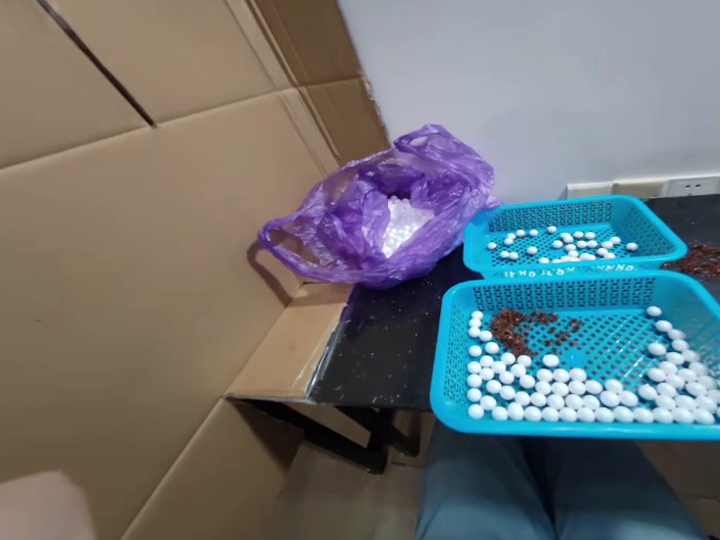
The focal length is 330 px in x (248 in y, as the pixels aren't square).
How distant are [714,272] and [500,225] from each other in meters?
0.318

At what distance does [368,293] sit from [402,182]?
289mm

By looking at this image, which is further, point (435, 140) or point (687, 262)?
point (435, 140)

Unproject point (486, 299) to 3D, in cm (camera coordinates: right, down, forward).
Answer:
(16.2, 5.3, 40.6)

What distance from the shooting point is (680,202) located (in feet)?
1.542

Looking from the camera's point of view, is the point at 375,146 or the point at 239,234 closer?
the point at 239,234

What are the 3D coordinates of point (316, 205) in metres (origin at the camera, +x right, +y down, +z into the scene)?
(-0.066, -0.135, 0.539)

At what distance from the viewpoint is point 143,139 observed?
1.306 feet

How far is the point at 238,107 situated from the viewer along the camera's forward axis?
0.477m

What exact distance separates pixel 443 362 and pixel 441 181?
0.394 m

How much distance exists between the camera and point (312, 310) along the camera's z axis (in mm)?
552

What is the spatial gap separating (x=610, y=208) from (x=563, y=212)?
78mm

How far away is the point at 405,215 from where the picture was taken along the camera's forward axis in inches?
24.19

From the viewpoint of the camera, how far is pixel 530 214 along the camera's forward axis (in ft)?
1.694

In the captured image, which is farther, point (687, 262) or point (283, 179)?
point (283, 179)

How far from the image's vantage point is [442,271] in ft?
1.794

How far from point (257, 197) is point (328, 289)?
0.215m

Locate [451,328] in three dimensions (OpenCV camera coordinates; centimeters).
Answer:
(10.2, 8.7, 36.5)

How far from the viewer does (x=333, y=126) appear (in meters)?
0.582

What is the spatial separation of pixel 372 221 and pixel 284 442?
446 mm

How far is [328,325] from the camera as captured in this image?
20.02 inches
